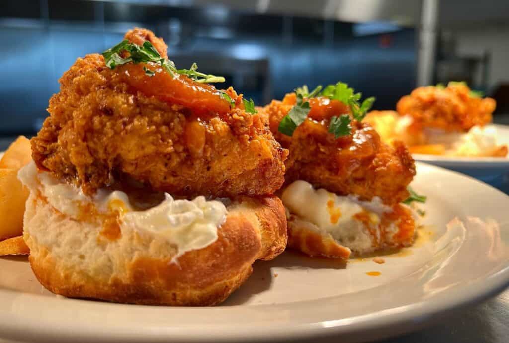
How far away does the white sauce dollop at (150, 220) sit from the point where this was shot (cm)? I'd estimate 21.2 centimetres.
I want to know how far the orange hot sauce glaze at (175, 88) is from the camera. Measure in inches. Its depth is about 8.8 inches.
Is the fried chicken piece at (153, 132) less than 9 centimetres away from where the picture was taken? no
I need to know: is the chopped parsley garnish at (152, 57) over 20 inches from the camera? no
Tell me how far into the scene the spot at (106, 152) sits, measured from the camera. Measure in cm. I'd estimate 21.7 centimetres.
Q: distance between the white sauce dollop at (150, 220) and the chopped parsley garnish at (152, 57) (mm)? Roughly 55 millimetres.
